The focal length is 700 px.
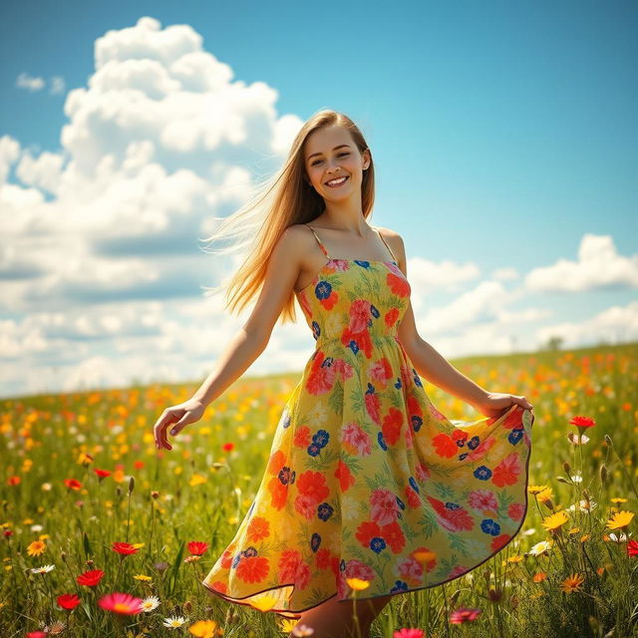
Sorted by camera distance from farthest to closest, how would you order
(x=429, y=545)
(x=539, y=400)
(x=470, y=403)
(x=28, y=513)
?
(x=539, y=400) > (x=28, y=513) > (x=470, y=403) > (x=429, y=545)

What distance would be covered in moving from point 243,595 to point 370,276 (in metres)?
1.28

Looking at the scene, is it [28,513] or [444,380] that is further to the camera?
[28,513]

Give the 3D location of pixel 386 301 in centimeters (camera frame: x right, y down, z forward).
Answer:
(27, -7, 283)

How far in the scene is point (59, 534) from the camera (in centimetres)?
391

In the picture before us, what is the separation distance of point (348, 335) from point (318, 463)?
1.65 feet

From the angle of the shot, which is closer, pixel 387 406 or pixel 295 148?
pixel 387 406

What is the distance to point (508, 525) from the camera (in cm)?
253

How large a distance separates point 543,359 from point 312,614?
983 cm

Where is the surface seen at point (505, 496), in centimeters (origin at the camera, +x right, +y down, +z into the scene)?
(70, 66, 262)

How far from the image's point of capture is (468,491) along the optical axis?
264 centimetres

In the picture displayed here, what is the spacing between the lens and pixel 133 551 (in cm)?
248

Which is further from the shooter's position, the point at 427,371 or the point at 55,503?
the point at 55,503

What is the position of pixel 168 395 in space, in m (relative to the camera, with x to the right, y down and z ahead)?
(-1.96, 1.00, 9.22)

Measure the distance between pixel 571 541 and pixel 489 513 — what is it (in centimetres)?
45

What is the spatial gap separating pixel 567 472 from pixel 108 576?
2049mm

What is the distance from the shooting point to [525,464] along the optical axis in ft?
8.82

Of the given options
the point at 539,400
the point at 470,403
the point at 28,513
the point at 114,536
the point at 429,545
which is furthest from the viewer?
the point at 539,400

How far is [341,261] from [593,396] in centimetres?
436

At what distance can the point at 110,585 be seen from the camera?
3.04 meters

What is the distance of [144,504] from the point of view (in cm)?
474

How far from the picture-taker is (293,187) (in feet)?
10.4

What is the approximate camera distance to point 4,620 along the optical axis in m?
2.98
